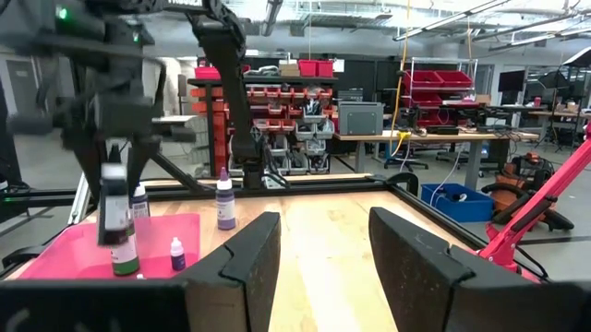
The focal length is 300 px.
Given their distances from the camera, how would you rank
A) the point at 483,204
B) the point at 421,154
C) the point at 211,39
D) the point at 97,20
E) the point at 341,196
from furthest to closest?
the point at 421,154, the point at 483,204, the point at 341,196, the point at 211,39, the point at 97,20

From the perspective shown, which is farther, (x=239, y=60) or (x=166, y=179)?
(x=166, y=179)

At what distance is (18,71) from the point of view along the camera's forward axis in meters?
3.811

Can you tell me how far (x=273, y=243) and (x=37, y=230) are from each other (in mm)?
3157

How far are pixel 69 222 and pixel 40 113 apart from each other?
0.401 m

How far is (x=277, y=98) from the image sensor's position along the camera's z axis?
2.354m

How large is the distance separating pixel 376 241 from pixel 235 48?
21.96 inches

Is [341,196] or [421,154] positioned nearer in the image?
[341,196]

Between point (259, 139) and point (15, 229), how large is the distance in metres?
2.845

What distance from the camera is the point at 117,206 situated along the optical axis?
0.348 m

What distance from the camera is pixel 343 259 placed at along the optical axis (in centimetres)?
47.2

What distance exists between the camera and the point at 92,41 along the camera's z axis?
297 mm

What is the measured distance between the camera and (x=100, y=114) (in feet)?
0.981

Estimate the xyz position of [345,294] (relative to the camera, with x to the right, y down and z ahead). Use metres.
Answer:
(0.065, 0.167, 0.390)

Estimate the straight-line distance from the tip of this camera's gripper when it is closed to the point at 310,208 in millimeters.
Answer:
571

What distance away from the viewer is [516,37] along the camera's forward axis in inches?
182.60

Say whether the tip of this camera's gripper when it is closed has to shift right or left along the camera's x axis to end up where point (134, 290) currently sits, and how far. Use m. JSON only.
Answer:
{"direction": "left", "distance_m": 0.029}

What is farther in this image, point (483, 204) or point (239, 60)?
point (483, 204)

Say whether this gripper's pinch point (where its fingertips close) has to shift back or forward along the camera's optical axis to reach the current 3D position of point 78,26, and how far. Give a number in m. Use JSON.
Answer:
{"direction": "forward", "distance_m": 0.171}

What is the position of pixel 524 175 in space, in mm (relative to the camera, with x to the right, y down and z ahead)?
(1656, 56, 2149)

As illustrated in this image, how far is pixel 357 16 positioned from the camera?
4.403 metres

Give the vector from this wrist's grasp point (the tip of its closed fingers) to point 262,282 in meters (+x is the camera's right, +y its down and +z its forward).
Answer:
(-0.019, 0.010, -0.036)

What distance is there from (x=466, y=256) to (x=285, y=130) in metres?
2.335

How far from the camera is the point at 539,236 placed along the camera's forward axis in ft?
7.211

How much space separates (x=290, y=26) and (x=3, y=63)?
3.750m

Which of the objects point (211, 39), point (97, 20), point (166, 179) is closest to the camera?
point (97, 20)

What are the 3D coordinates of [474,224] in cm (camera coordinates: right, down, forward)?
(137.5, 43.9, 229.2)
